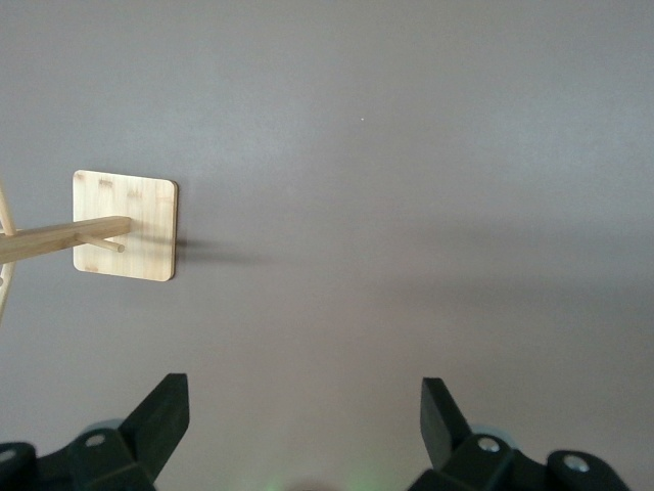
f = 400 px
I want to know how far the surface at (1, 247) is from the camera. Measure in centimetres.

Looks like 37.4cm.

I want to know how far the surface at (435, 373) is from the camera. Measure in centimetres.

Looks like 63.4cm.

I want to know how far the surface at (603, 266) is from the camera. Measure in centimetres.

Looks like 59.3cm.

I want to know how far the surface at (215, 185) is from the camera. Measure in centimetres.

Looks like 60.2cm.

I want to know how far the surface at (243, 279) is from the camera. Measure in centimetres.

Looks like 62.5cm.

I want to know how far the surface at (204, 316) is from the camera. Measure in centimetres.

Looks like 63.9cm.

